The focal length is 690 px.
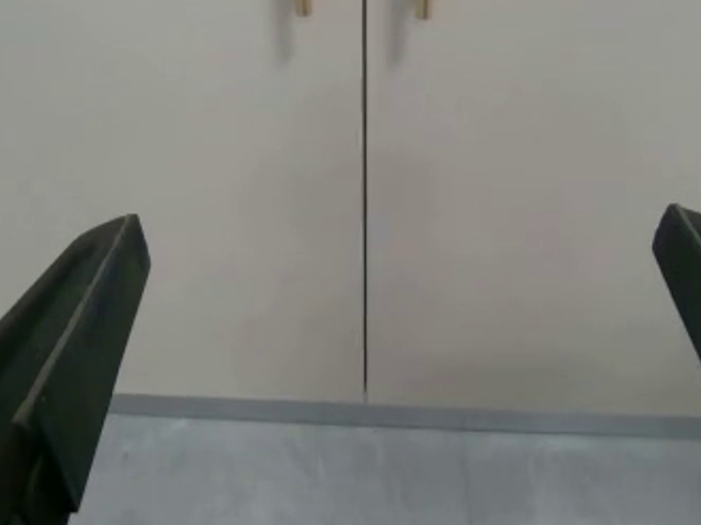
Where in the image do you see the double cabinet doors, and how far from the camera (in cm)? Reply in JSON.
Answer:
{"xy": [568, 128], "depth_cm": 51.3}

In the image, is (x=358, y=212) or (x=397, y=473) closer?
(x=358, y=212)

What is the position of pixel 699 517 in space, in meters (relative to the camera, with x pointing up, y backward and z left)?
(-0.288, -0.749, -0.394)

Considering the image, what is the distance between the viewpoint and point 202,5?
0.463 m

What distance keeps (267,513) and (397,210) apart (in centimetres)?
39.2

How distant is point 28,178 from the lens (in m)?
0.558

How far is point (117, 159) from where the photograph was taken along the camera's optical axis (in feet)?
1.783

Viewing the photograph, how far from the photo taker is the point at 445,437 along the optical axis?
81.0 cm

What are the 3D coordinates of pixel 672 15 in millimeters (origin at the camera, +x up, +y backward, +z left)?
(169, -456, -220)

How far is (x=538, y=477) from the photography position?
78.1 centimetres

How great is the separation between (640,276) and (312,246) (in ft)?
0.970

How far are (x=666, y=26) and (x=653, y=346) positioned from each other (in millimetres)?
326

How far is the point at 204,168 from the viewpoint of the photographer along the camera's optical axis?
0.546 m

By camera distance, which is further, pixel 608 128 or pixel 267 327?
pixel 267 327

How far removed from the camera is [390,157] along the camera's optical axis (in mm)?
534

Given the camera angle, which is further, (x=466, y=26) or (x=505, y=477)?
(x=505, y=477)

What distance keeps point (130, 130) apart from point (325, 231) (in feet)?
0.582

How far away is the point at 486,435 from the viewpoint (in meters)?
0.810
